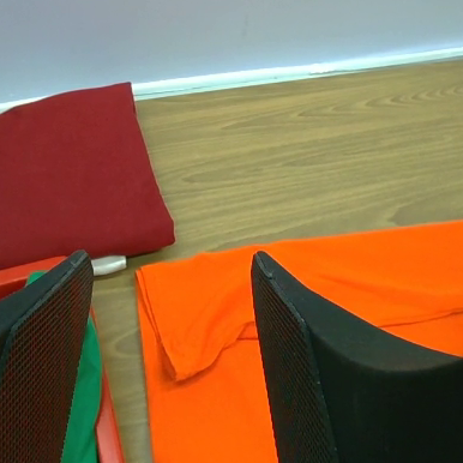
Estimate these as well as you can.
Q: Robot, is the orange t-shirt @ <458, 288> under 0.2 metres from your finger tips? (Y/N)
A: N
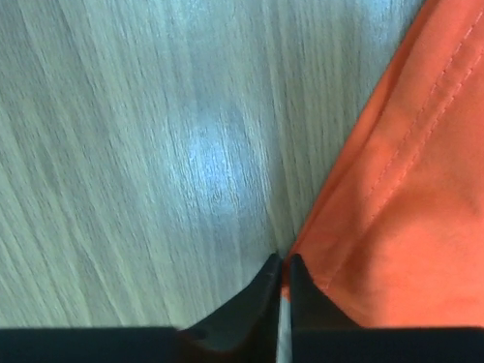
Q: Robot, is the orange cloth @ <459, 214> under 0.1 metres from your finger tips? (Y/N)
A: Y
